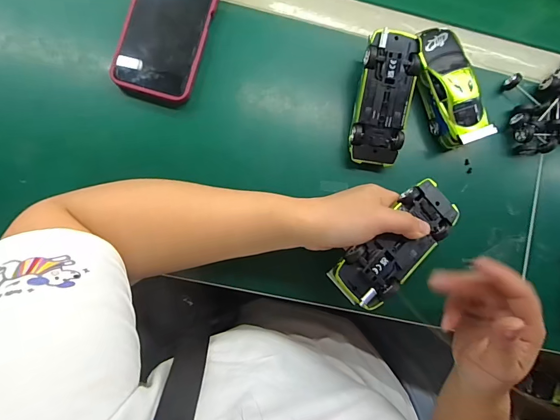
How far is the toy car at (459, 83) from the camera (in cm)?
39.1
